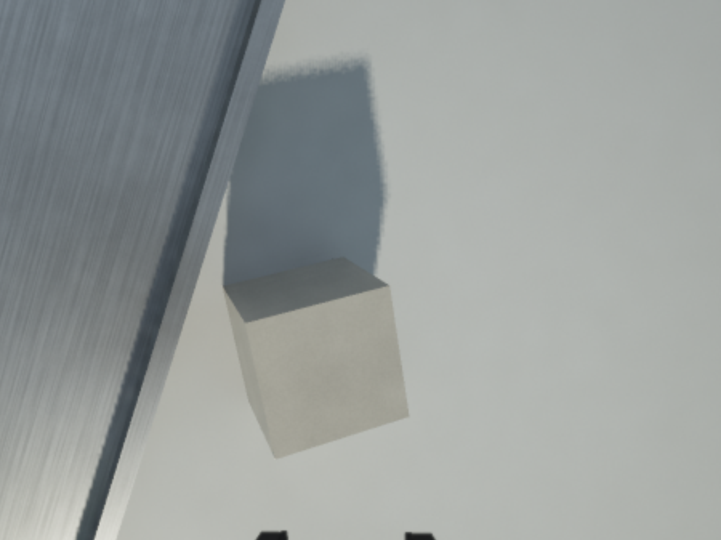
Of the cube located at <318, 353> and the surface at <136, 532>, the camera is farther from the surface at <136, 532>.
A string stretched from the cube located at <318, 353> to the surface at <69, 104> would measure 10.6 centimeters.
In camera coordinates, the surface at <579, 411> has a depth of 29.7 centimeters.
